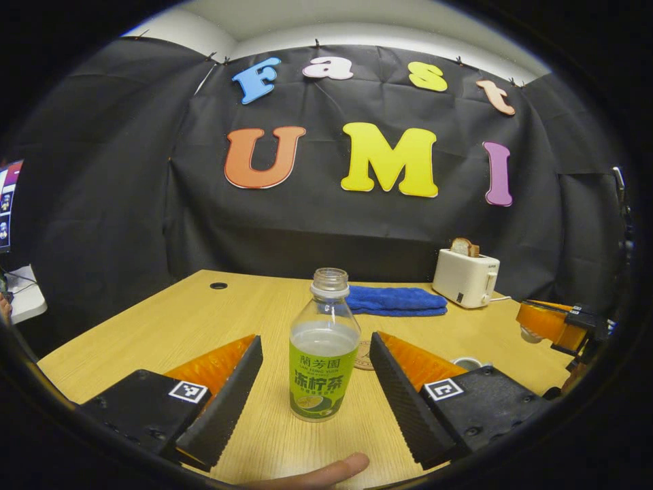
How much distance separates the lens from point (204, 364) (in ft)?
0.299

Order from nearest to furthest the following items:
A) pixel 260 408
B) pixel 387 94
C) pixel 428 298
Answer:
pixel 260 408, pixel 428 298, pixel 387 94

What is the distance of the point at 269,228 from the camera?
67.6 centimetres

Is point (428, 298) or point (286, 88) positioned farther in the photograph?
point (286, 88)

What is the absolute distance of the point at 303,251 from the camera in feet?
2.256

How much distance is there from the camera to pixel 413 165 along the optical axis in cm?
66.1

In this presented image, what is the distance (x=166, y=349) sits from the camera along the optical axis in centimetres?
23.6

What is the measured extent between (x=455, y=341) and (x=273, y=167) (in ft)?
2.449

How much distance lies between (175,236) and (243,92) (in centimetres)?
74.4

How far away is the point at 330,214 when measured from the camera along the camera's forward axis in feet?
2.209

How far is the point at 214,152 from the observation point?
0.669 metres

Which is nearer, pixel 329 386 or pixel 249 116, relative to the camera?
pixel 329 386

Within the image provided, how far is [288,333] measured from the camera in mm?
364

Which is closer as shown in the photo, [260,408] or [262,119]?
[260,408]

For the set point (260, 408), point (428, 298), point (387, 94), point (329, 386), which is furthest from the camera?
point (387, 94)

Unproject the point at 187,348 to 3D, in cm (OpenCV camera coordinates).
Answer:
(-21.8, 18.7, 25.5)

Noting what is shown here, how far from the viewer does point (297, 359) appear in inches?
5.42

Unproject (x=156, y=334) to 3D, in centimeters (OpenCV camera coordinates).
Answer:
(-29.6, 17.9, 26.5)

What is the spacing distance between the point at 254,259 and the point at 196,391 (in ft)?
2.185

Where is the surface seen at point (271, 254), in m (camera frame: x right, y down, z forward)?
(-0.178, 0.036, 0.693)

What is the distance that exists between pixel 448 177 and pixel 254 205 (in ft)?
2.265

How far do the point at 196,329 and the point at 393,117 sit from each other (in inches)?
35.96

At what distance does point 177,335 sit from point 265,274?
1.415 feet
